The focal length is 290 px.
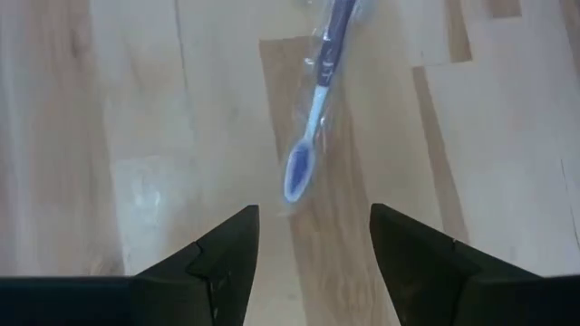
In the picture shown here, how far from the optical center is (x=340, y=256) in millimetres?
160

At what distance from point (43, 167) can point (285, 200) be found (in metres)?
0.121

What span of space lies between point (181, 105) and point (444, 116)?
0.152m

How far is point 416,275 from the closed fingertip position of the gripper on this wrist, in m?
0.042

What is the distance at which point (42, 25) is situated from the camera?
149mm

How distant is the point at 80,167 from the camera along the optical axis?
146 millimetres

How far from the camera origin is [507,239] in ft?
0.575

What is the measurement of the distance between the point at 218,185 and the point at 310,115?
6.3 centimetres

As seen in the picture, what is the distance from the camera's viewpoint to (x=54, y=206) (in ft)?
0.468

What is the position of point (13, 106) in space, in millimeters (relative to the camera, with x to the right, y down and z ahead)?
(-138, -29, 144)

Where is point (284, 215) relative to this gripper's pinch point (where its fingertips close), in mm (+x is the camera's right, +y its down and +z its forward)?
(-14, 8, 48)

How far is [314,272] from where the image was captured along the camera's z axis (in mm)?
157

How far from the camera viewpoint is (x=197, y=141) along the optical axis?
0.507ft

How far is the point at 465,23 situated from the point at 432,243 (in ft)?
0.567

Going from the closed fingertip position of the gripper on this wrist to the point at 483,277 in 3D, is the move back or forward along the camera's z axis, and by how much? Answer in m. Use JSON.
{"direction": "back", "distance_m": 0.053}

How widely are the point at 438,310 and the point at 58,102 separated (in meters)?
0.183

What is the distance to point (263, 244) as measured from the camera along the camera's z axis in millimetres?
155

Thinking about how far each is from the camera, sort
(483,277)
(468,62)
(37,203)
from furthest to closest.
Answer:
1. (468,62)
2. (37,203)
3. (483,277)

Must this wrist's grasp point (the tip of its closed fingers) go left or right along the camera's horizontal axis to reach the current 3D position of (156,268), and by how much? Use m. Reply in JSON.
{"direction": "left", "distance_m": 0.038}

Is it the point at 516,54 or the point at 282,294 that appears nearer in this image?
the point at 282,294

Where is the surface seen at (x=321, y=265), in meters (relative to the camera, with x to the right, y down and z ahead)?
(0.016, 0.054, 0.158)

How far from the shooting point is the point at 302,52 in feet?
0.548

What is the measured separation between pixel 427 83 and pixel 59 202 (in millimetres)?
210

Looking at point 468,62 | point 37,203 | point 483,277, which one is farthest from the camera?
point 468,62

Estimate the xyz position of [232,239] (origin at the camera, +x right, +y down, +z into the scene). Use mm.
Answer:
(-15, 19, 74)

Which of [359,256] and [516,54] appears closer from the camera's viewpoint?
[359,256]
